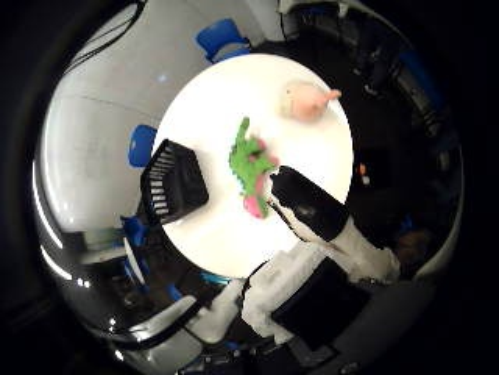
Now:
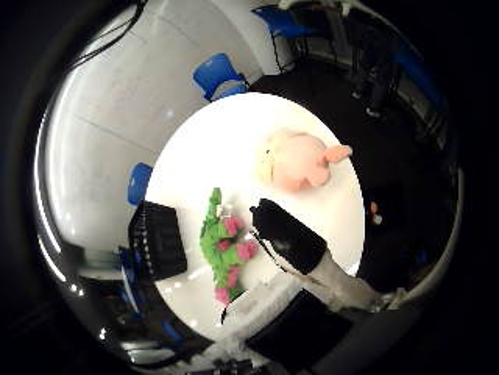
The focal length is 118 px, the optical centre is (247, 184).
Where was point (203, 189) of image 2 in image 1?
[226, 126]
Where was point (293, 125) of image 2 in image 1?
[302, 81]
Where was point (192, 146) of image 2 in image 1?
[209, 96]
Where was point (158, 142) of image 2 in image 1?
[156, 106]
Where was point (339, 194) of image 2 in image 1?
[334, 126]
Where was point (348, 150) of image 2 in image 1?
[338, 93]
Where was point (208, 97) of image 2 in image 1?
[209, 58]
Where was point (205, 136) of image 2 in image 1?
[222, 87]
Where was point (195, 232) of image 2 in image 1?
[219, 163]
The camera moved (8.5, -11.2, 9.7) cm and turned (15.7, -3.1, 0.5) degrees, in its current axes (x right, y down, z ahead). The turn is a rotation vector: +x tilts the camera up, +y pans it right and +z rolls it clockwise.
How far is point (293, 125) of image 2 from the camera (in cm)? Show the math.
Same point in image 1: (302, 81)
Lens distortion: too large to triangulate
Depth by eye ≈ 27.5 cm
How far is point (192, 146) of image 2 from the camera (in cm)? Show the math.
Same point in image 1: (209, 96)
Lens distortion: too large to triangulate
Depth by eye ≈ 48.7 cm
